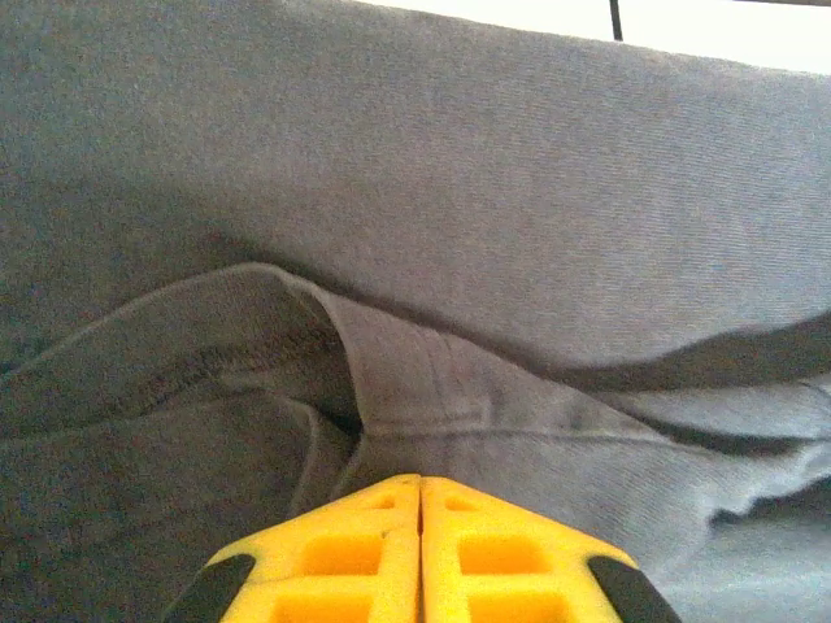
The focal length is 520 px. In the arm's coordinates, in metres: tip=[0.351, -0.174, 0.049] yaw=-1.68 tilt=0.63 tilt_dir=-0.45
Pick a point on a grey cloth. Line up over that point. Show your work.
Grey cloth: pixel (429, 208)
Where the gripper would land: (398, 480)
Offset right in the image ≈ 0.006 m
Offset up in the image ≈ 0.061 m
Image right, in the arm's axes = (cos(yaw), sin(yaw)) = (cos(-1.68), sin(-1.68)) = (-0.109, -0.994)
Image up, in the arm's axes = (-sin(yaw), cos(yaw)) = (0.994, -0.109)
Move = offset right × image right + offset up × image up = 0.006 × (-0.109, -0.994) + 0.061 × (0.994, -0.109) = (0.060, -0.013) m
Goal = tip + move = (0.351, -0.174) + (0.060, -0.013) = (0.411, -0.187) m
Distance to move = √(0.060² + (-0.013)²) = 0.061 m
Lined up to begin with (within 0.02 m)? 0.061 ≥ 0.02, so no
